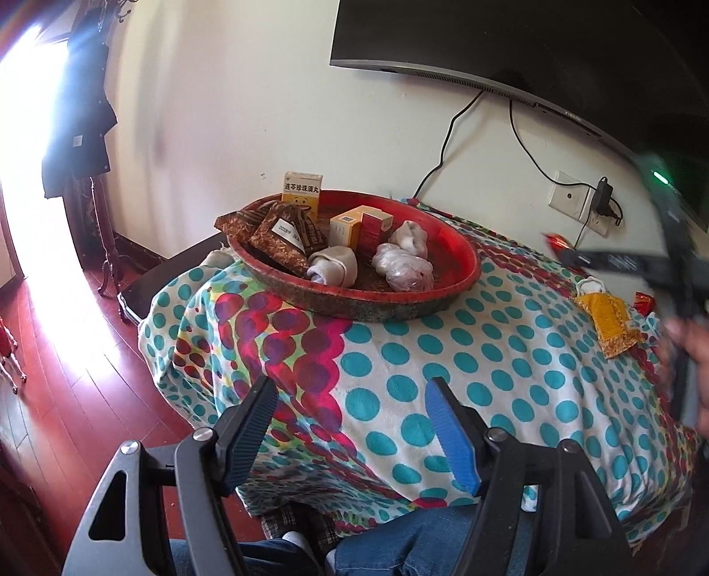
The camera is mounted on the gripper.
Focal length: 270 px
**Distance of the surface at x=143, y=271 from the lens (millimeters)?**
1212 mm

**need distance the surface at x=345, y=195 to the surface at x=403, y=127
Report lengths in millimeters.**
237 mm

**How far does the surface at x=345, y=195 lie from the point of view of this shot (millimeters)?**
465 mm

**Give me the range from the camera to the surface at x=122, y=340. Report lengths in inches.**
33.6 in

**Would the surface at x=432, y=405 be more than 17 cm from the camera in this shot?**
no

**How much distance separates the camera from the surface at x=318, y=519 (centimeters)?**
48.0 cm

